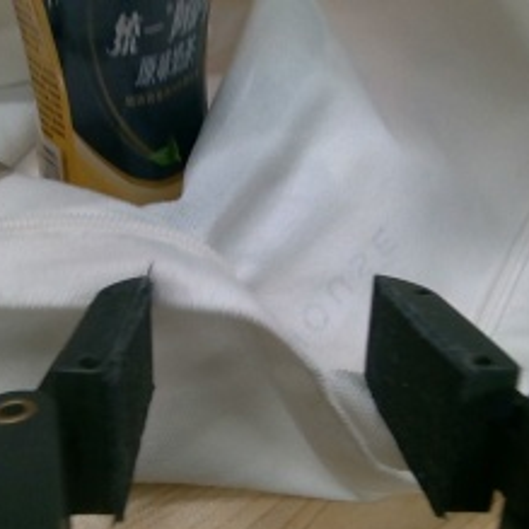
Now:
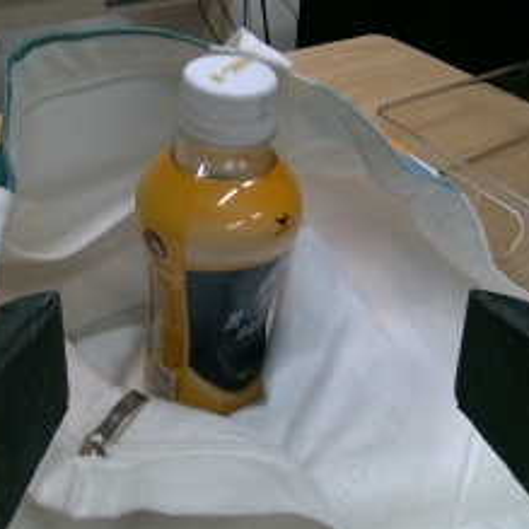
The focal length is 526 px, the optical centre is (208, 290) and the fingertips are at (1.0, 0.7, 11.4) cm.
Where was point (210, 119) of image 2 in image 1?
out of view
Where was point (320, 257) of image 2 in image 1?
[302, 3]
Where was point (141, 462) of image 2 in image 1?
out of view
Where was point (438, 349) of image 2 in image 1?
[462, 167]
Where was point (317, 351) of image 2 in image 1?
[272, 133]
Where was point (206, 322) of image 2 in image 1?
[81, 37]
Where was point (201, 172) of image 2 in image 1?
out of view
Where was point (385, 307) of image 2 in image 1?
[394, 101]
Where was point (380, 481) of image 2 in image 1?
[346, 330]
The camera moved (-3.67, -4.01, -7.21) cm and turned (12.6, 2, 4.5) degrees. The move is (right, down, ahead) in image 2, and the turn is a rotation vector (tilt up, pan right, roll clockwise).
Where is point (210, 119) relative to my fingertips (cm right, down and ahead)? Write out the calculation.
Match in image 1: out of view, so can't triangulate
Depth by eye ≈ 15.4 cm
Right of the camera = (x - centre x) × depth / focal length = (210 - 208) × 15.4 / 526 = 0.1 cm
Down from the camera = (y - centre y) × depth / focal length = (119 - 290) × 15.4 / 526 = -5.0 cm
Offset = (right, down, depth) - fingertips = (0.1, -5.0, 15.4) - (1.0, 0.7, 11.4) = (-0.9, -5.7, 4.0) cm
Would closing now pinch that exact spot? no
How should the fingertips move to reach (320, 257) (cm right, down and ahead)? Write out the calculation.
Match in image 1: (302, 3)
Lens distortion: small
Corrected for the turn = (302, 3) rotated by (-12.6, -2, -4.5) degrees = (259, 135)
Parallax in y = 135 - 257 = -122 px
Pixels from centre = 135 - 290 = -155 px
Depth = (focal length × move down - pixels from centre × move ahead) / parallax = (526 × (-4.01) - (-155) × (-7.21)) / (-122) = (-2109.26 - 1117.55) / (-122) = -3226.81 / (-122) = 26.4 cm
Right of the camera = (x - centre x) × depth / focal length = (320 - 208) × 26.4 / 526 = 5.6 cm
Down from the camera = (y - centre y) × depth / focal length = (257 - 290) × 26.4 / 526 = -1.7 cm
Offset = (right, down, depth) - fingertips = (5.6, -1.7, 26.4) - (1.0, 0.7, 11.4) = (4.6, -2.4, 15.0) cm
Would closing now pinch that exact spot? no
